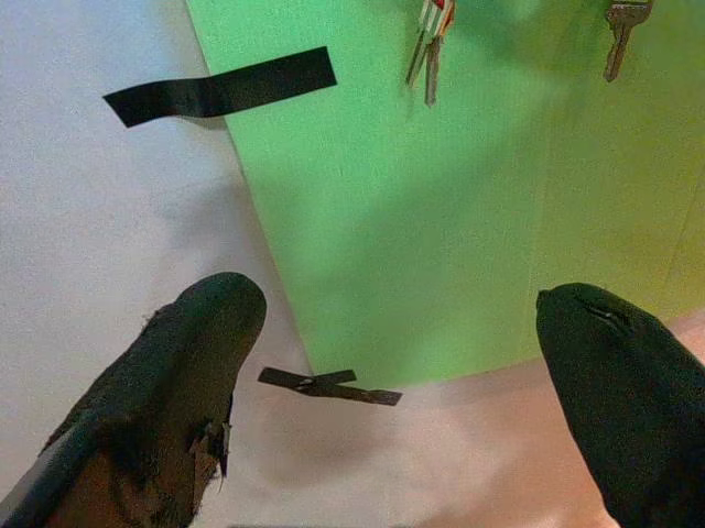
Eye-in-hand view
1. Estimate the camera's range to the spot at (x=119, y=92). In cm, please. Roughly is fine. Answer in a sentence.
The spot at (x=119, y=92) sits about 20 cm away.
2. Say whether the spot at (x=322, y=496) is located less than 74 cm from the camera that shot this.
Yes.
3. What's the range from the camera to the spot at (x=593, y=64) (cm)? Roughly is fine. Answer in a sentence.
It's about 22 cm away.
